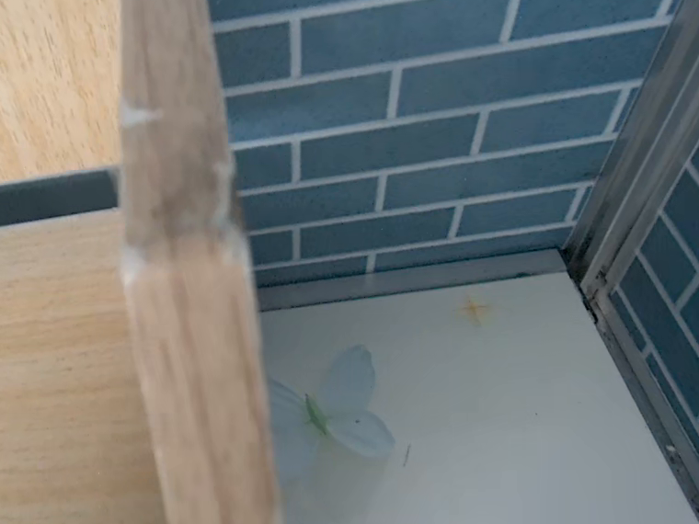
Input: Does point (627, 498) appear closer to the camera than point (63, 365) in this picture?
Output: Nope
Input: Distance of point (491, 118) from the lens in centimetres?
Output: About 46.7 cm
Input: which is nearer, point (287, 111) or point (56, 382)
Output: Point (56, 382)
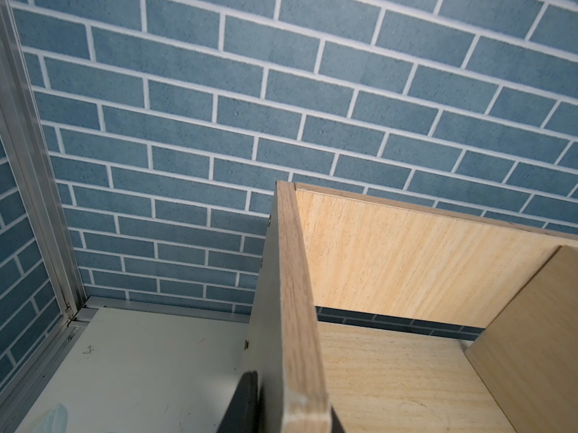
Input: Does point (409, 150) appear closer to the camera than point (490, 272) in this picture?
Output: Nope
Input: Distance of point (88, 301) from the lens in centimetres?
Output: About 49.0 cm
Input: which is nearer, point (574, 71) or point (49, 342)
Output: Point (574, 71)
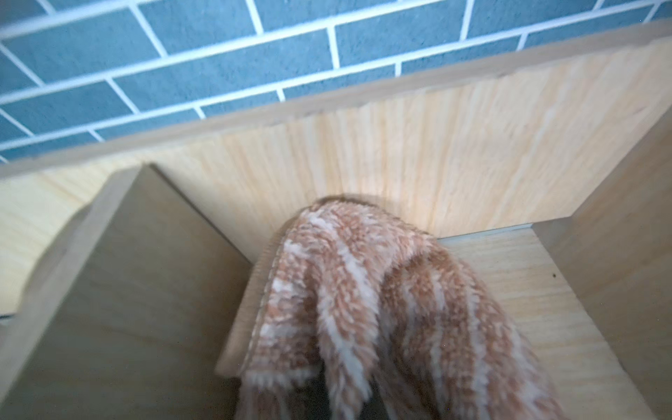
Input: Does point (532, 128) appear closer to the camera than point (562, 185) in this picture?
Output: Yep
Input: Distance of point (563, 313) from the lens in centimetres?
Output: About 11.5 cm
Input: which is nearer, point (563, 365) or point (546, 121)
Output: Point (546, 121)
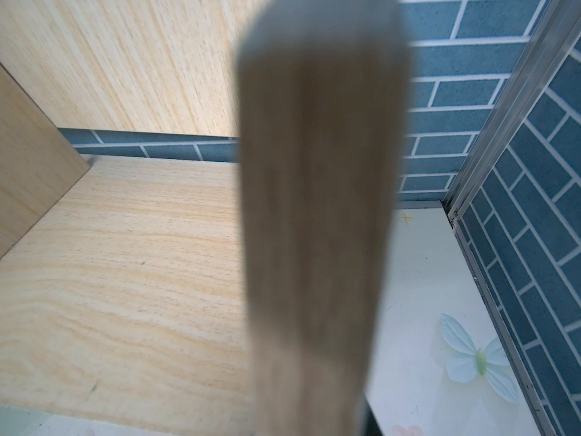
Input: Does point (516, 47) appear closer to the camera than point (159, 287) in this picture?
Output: Nope
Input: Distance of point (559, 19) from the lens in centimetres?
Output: About 27.1 cm
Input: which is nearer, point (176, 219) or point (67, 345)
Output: Point (67, 345)
